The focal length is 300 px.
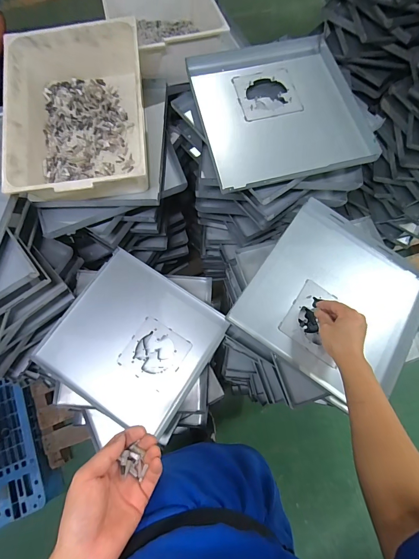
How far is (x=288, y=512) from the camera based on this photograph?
114.3 centimetres

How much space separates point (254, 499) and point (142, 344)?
42.0 cm

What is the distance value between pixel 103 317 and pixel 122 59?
1.934 ft

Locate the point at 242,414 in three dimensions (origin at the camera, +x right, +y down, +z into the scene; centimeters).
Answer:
(13.5, 55.7, 125.1)

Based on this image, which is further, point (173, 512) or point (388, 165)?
point (388, 165)

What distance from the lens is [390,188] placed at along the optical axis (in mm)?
1024

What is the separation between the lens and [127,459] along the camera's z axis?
14.67 inches

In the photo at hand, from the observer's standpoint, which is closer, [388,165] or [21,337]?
[21,337]

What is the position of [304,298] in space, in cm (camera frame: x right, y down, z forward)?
(19.1, 3.8, 60.8)

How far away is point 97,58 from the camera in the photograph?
2.211 ft

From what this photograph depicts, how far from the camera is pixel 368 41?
898mm

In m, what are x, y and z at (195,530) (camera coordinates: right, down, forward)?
(-0.015, 0.267, 0.322)

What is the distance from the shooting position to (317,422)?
46.47 inches

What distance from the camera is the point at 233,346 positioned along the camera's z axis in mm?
710

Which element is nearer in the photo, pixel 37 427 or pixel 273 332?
pixel 273 332

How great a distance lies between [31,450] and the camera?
1.06 meters

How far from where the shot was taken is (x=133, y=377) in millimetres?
689

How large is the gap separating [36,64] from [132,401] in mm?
781

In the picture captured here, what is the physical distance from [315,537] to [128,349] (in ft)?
3.44

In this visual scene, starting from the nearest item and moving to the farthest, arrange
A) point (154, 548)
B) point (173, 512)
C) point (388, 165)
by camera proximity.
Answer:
point (154, 548)
point (173, 512)
point (388, 165)

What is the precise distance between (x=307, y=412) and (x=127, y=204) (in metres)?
1.04

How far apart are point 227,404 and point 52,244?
0.92 metres

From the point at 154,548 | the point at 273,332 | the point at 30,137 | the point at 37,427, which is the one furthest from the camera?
the point at 37,427
